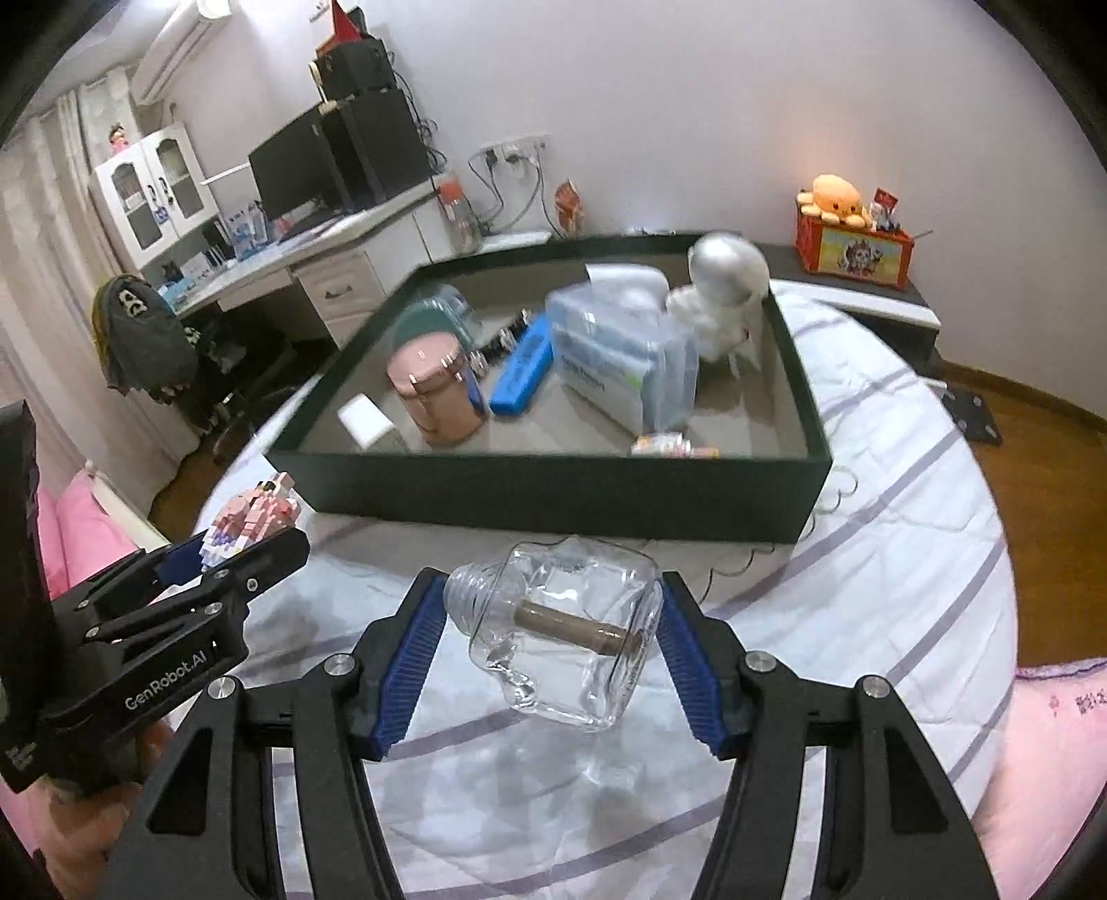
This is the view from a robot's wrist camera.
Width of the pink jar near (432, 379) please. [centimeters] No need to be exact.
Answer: The pink jar near (432, 379) is roughly 4 centimeters across.
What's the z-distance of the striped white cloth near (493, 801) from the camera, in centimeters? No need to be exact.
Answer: The striped white cloth near (493, 801) has a depth from the camera of 12 centimeters.
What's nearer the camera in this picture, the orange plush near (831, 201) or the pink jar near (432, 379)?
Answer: Looking at the orange plush near (831, 201) and the pink jar near (432, 379), what sits nearer the lens is the pink jar.
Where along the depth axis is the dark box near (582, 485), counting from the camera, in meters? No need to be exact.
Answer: The dark box near (582, 485) appears at a camera distance of 0.16 meters.
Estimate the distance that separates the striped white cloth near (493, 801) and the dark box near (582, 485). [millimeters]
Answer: From the striped white cloth near (493, 801) to the dark box near (582, 485) it is 128 millimeters.
